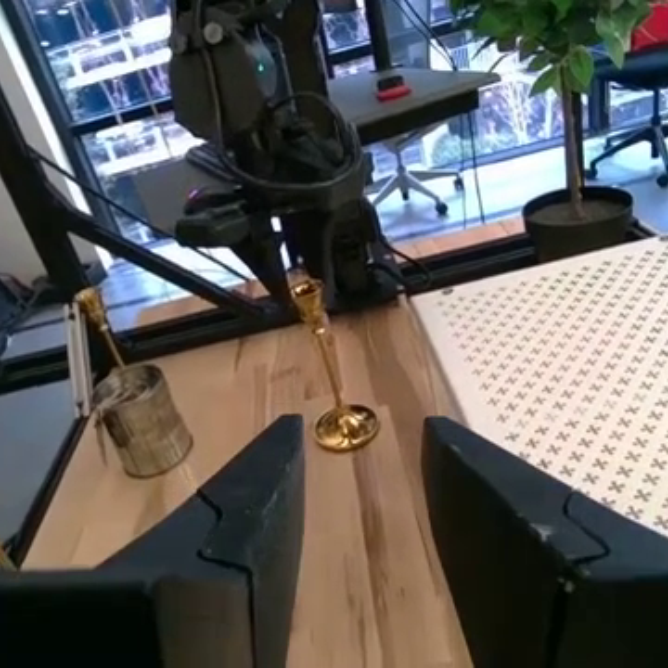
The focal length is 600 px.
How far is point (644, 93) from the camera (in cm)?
334.1
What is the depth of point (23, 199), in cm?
72.7
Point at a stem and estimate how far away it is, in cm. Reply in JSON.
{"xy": [566, 91], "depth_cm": 59.9}
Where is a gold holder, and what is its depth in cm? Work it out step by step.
Position in the image: (344, 427)
Endpoints: (298, 282), (354, 450)
Span in the image = √((354 − 298)² + (450 − 282)²) = 177 px
Actual span ≈ 17.3 cm
Distance = focal length × actual span ÷ span in the image = 600 × 17.3 ÷ 177 = 58.6 cm
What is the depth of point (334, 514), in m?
0.513
